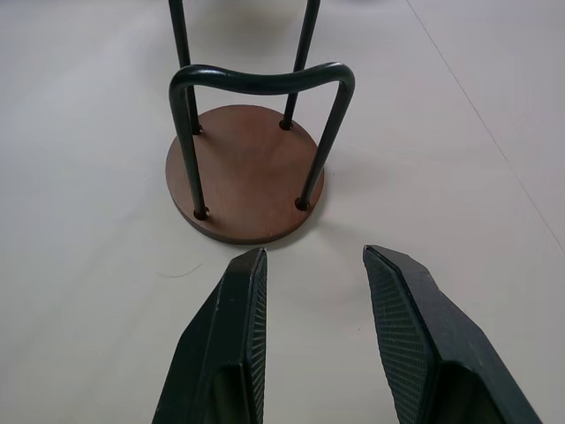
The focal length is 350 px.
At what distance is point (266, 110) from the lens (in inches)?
9.93

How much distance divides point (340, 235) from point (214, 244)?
82 mm

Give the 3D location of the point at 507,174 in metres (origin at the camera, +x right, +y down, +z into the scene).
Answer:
(0.186, -0.031, 0.278)

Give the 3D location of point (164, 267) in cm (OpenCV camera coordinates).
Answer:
(-6.6, 3.2, 20.5)

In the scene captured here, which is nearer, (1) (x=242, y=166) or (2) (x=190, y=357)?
(2) (x=190, y=357)

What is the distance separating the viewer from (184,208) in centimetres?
21.0

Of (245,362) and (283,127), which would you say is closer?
(245,362)

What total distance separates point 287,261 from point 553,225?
0.697ft

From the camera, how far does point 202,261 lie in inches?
8.30

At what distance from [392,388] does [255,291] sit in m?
0.038

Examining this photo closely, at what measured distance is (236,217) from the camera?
0.211 metres

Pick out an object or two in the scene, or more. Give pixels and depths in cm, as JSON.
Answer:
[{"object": "holder", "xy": [247, 176], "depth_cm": 22.5}]

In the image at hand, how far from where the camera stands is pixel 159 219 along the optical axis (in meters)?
0.216

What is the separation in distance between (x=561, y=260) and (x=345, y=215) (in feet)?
0.537

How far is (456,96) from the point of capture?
30.5cm

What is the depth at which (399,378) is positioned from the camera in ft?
0.238

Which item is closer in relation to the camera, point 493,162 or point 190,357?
point 190,357

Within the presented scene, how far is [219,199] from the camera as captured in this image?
215 millimetres
